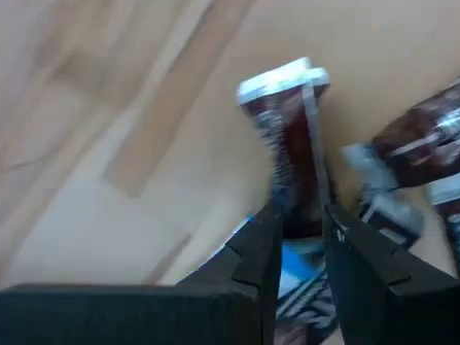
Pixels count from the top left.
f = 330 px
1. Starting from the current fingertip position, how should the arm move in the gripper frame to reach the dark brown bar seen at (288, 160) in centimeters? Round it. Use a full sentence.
The gripper-frame move from the fingertips to the dark brown bar seen at (288, 160) is 1 cm to the left, 2 cm up and 0 cm forward.
